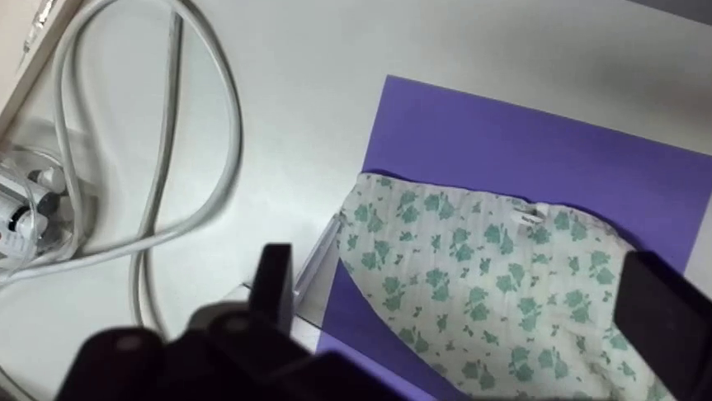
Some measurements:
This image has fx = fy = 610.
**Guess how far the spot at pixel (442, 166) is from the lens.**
0.484 m

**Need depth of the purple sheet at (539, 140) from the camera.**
0.471 m

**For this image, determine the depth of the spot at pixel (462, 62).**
0.474 m

